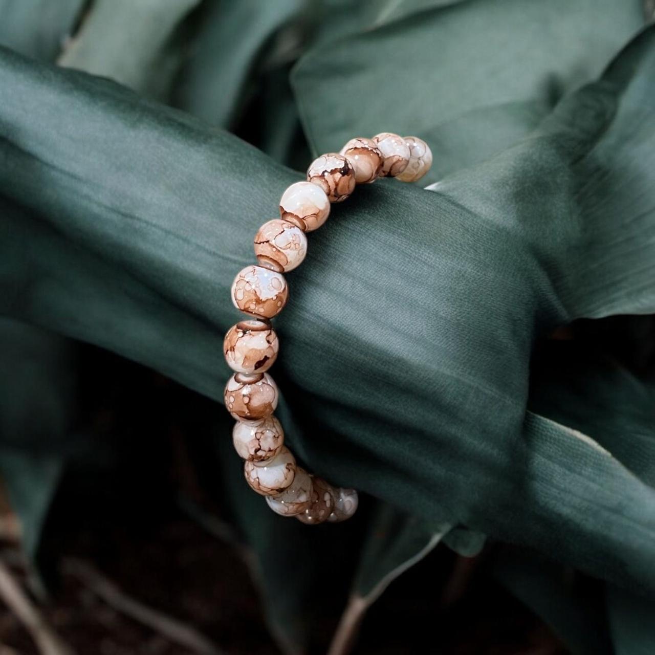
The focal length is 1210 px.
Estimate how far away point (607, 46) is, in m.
0.24
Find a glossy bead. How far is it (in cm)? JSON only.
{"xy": [259, 291], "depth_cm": 18.8}
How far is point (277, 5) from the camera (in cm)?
24.6
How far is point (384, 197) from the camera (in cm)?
19.8
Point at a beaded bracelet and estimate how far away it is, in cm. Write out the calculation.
Location: (273, 297)
Edge pixels: (257, 491), (352, 140)
Span in pixels = sqrt((352 - 257)^2 + (491 - 140)^2) = 364 px
Physical span: about 5.9 cm
Depth = focal length * physical span / span in pixels = 1210 * 5.9 / 364 = 19.6 cm
